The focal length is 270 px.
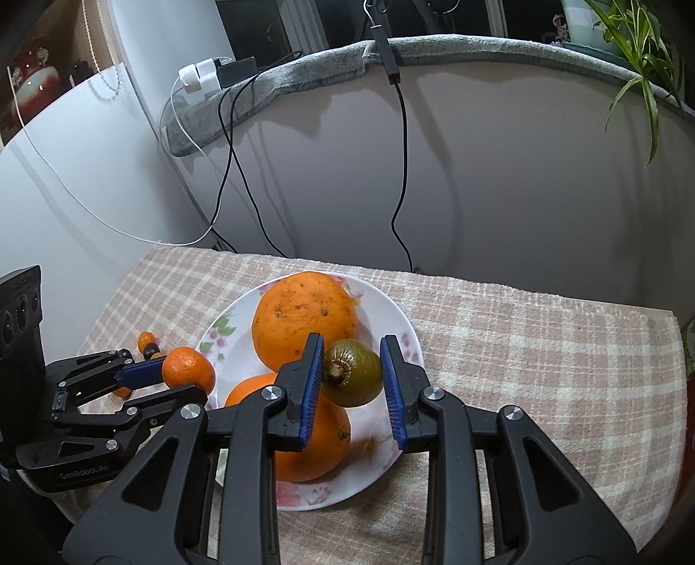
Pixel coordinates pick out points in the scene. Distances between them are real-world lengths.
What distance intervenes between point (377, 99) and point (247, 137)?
212 millimetres

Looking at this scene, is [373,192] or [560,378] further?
[373,192]

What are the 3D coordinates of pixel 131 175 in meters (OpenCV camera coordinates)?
(-0.427, -0.194, 0.366)

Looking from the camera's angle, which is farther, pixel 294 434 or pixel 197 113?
pixel 197 113

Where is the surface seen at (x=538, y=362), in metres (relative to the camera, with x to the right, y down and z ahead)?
(0.136, 0.063, 0.150)

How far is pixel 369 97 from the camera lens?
0.835 feet

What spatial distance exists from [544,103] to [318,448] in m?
0.341

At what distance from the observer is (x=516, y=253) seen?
1.097 ft

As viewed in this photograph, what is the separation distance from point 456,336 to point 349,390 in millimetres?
113

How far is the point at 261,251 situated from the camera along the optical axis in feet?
1.895

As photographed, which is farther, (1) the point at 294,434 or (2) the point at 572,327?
(2) the point at 572,327

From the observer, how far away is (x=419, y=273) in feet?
1.448

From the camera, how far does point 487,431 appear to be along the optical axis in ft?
0.206

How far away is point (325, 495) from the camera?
0.106 metres

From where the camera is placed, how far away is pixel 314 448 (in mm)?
104

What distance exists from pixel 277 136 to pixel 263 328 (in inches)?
11.62

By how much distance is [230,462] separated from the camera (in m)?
0.048
